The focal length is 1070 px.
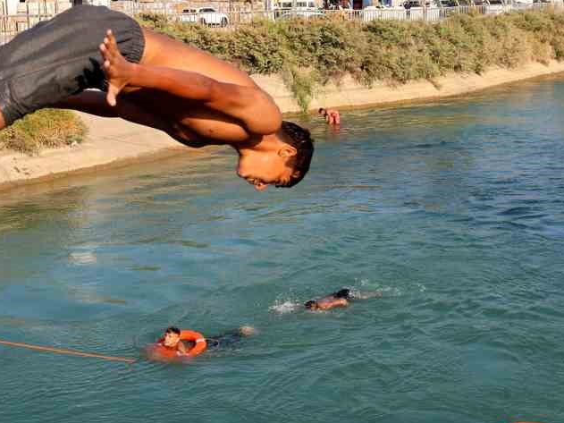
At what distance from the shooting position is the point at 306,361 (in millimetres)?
15504

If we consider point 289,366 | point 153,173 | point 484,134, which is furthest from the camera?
point 484,134

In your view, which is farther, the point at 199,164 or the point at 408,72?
the point at 408,72

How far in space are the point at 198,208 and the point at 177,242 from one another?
3449mm

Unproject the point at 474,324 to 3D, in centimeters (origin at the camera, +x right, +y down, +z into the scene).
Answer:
(305, 179, 1707)

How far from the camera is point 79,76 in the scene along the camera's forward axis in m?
6.14

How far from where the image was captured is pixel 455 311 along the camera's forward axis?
57.9 ft

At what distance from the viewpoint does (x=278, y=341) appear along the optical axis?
16404 millimetres

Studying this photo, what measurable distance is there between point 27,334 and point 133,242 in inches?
236

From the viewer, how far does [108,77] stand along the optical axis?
572 cm

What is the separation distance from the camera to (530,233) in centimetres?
2343

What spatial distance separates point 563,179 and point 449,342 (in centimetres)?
1493

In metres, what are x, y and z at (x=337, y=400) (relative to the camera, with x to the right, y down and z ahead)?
(0.73, 2.49, 14.11)

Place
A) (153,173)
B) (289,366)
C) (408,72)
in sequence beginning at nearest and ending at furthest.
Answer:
(289,366), (153,173), (408,72)

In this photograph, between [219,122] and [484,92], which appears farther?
[484,92]

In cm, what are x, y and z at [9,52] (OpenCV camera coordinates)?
(-156, -91, 610)

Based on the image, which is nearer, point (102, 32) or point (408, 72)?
point (102, 32)

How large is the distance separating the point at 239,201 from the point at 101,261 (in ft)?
21.3

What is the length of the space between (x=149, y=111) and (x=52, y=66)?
95 centimetres

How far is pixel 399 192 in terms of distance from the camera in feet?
91.3

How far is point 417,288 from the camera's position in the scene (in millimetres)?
19031

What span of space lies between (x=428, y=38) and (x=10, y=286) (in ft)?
120

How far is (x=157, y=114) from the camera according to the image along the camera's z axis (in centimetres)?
687
